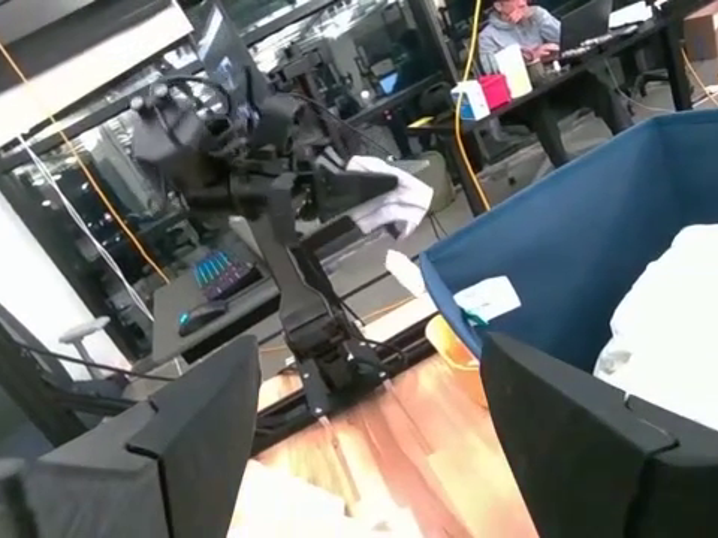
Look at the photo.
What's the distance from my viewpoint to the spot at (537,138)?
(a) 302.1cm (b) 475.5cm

a

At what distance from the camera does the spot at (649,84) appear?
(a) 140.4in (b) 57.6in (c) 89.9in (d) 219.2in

a

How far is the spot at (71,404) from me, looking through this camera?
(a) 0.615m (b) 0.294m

a

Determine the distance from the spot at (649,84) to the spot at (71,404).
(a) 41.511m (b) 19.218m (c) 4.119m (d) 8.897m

c

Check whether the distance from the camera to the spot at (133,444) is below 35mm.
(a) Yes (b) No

b

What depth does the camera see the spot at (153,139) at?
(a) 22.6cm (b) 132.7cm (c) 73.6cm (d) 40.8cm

d

